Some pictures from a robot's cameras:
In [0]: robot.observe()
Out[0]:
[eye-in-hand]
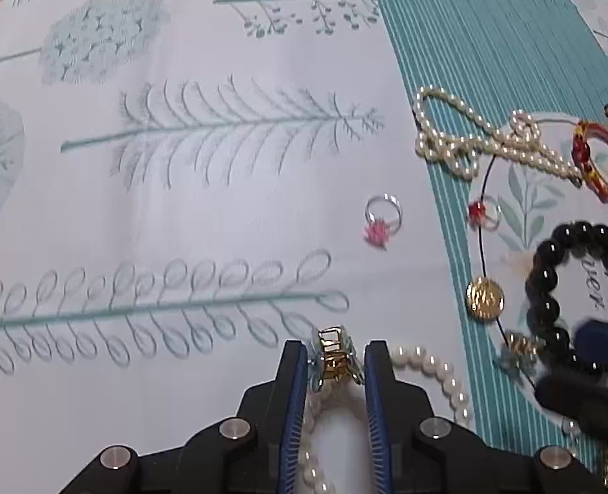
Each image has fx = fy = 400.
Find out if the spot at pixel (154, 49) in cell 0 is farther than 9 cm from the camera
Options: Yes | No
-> Yes
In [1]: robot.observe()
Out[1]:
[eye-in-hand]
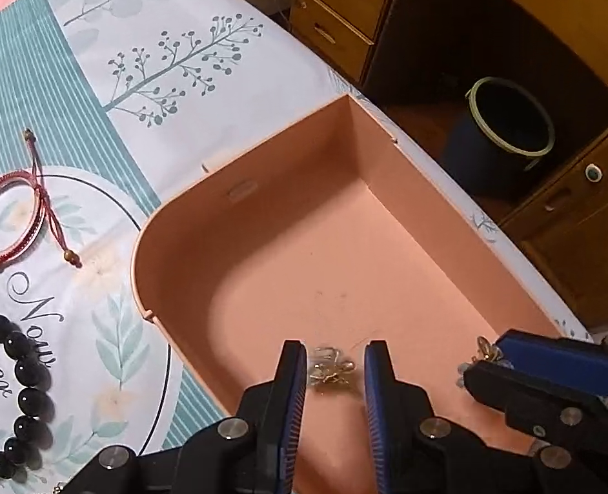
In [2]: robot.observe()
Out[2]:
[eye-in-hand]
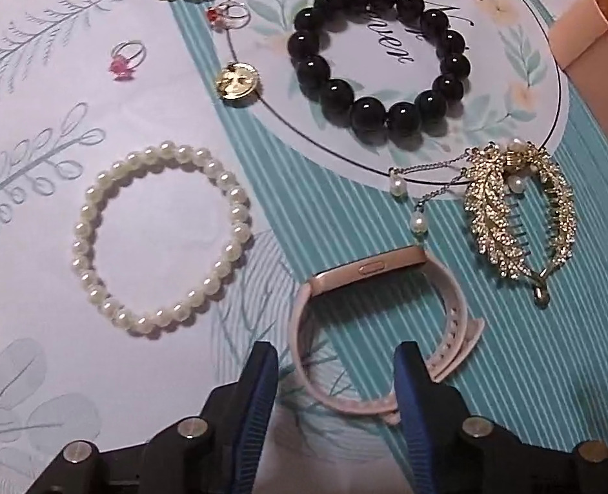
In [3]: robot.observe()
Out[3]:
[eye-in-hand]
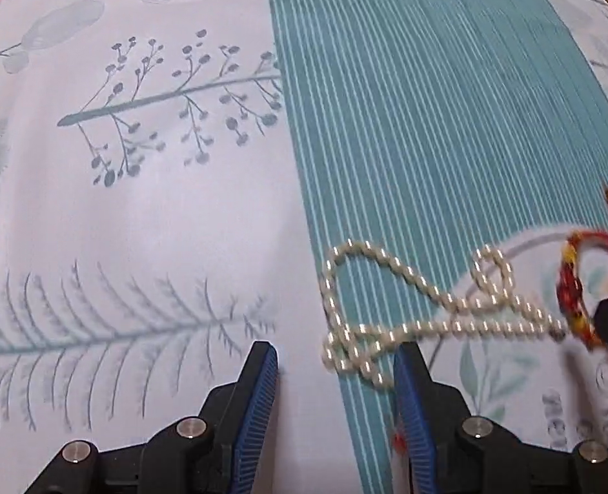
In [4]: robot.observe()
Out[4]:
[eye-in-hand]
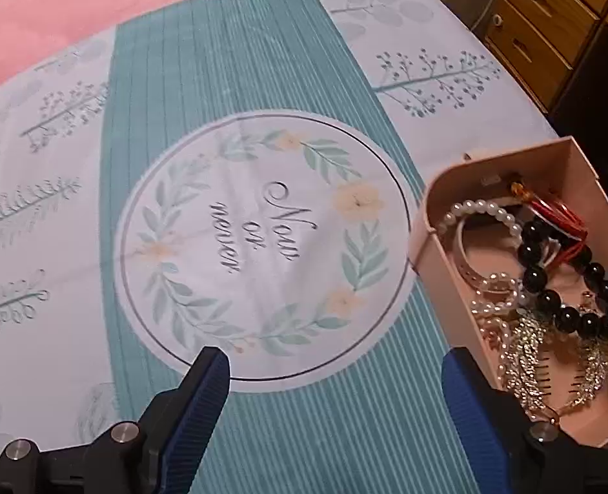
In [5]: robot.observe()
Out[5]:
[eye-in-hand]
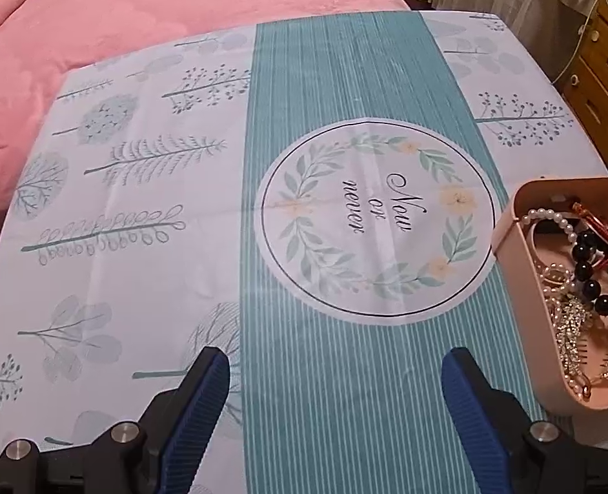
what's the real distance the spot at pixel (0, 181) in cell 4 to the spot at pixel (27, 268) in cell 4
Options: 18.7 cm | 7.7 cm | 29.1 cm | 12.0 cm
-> 12.0 cm
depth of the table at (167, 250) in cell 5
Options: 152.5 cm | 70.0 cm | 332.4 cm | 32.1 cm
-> 32.1 cm
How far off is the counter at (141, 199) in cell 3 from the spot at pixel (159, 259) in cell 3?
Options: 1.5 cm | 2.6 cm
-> 2.6 cm
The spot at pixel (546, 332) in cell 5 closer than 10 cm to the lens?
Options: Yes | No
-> No
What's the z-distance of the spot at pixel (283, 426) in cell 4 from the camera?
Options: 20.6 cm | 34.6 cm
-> 20.6 cm
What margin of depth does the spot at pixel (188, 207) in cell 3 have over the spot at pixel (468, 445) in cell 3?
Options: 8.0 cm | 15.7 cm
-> 8.0 cm
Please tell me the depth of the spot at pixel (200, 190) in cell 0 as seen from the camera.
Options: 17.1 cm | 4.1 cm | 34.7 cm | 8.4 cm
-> 17.1 cm
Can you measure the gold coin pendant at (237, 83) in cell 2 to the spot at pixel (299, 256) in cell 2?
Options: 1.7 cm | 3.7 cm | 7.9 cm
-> 7.9 cm
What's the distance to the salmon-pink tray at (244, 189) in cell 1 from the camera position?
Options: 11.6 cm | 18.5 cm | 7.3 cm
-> 18.5 cm
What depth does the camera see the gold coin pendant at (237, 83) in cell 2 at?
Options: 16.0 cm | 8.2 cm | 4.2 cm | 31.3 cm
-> 16.0 cm
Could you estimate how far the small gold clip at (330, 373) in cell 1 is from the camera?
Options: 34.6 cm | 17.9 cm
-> 17.9 cm
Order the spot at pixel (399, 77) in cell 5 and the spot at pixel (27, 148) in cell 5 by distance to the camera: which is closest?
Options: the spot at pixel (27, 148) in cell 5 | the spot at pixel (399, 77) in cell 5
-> the spot at pixel (399, 77) in cell 5
